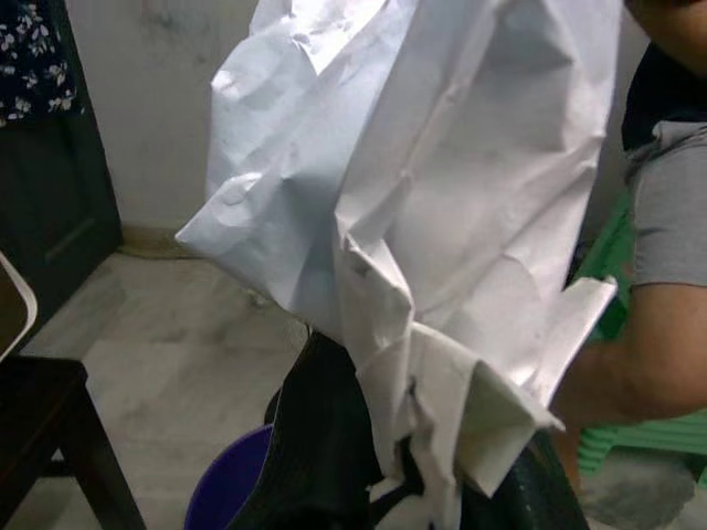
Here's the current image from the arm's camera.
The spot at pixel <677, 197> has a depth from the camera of 61 centimetres.
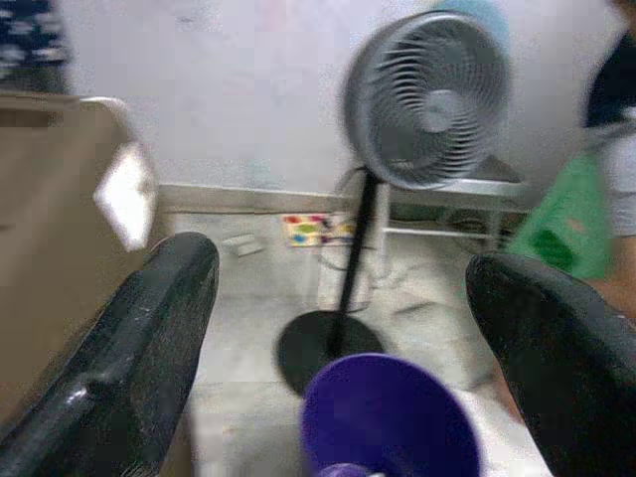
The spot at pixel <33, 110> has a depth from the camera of 31 centimetres.
